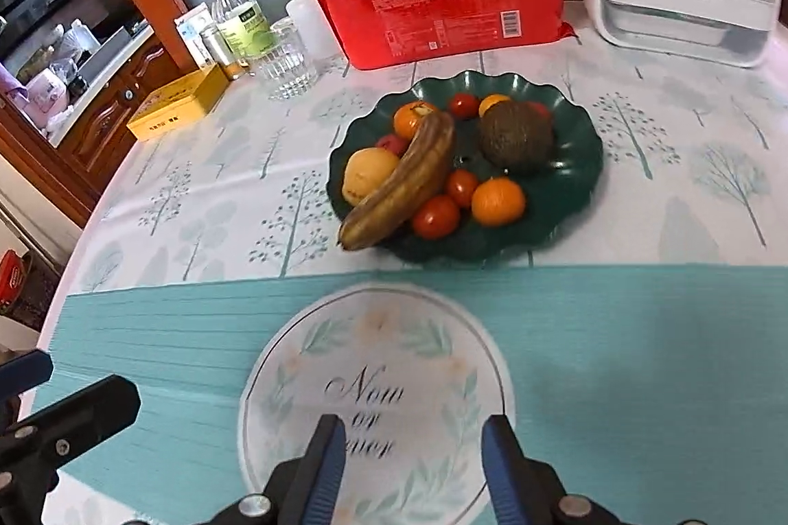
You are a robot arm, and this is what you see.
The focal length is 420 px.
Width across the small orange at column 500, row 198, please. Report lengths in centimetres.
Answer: Around 3.9cm across.
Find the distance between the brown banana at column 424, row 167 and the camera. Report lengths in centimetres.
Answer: That's 29.1cm.
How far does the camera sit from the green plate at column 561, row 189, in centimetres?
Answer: 30.5cm or so.
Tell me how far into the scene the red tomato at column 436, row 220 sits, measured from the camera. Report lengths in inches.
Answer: Somewhere near 12.0in.
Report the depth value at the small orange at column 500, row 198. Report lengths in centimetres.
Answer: Around 28.6cm.
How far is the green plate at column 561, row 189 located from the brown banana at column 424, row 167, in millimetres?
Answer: I get 110mm.
